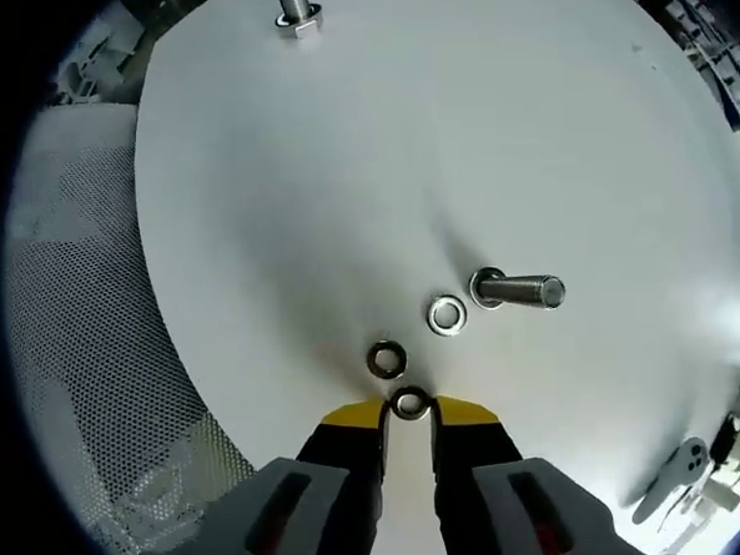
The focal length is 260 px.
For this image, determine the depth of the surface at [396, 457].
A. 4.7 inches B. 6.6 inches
A
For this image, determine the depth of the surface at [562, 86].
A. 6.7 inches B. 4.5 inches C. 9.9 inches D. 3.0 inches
B
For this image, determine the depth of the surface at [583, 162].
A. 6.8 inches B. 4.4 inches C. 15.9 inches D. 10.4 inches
B
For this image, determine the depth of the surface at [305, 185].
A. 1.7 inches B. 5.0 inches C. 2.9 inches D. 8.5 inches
B
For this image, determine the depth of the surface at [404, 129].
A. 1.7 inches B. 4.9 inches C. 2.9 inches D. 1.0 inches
B
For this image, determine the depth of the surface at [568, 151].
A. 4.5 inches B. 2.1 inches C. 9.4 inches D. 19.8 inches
A
